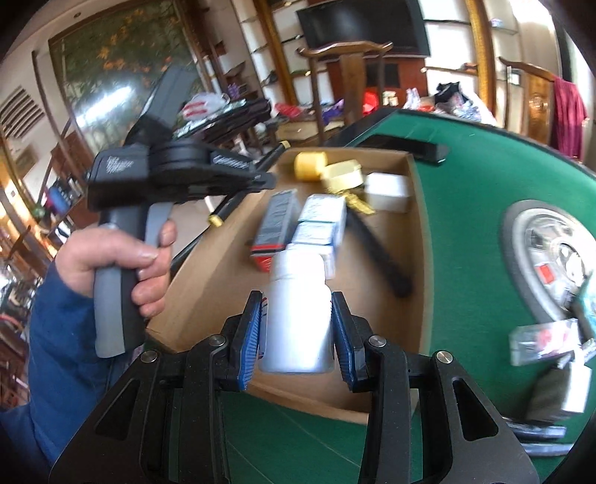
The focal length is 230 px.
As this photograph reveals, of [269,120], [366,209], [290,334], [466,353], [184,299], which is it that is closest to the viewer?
[290,334]

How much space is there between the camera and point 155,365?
0.196 feet

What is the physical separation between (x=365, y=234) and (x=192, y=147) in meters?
0.162

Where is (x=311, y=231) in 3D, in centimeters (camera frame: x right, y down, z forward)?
(1.4, -0.9, 18.8)

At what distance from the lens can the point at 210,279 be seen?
229mm

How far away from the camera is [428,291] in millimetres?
129

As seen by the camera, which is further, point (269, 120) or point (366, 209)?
point (269, 120)

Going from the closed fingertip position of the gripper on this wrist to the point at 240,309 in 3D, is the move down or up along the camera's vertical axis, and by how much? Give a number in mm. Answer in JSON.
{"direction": "down", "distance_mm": 23}

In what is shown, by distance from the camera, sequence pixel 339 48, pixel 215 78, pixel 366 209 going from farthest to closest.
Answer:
pixel 215 78, pixel 339 48, pixel 366 209

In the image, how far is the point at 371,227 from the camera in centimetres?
23.0

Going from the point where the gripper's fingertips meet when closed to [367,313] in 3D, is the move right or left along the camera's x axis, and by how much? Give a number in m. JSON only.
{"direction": "right", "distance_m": 0.055}

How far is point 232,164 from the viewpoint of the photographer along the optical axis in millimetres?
149

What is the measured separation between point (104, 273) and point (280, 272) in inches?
4.39

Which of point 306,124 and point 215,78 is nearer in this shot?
point 306,124

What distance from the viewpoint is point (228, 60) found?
8.019ft

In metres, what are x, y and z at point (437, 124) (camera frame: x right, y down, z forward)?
(0.342, -0.286, 0.420)

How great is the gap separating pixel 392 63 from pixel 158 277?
2368mm

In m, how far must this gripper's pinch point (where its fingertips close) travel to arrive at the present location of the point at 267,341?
0.040

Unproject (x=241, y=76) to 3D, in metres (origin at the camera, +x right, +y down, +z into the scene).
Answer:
(-0.769, -2.382, 2.580)

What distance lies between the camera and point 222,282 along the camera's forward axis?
0.223m

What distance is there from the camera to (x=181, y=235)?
177.4cm

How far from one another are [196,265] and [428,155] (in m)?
0.364

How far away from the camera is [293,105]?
8.168 ft

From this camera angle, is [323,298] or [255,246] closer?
[323,298]

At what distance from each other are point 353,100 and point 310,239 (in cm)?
86.9

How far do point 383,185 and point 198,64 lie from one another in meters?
3.393

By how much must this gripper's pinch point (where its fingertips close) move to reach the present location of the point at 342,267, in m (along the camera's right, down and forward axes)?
(0.041, -0.015, 0.074)
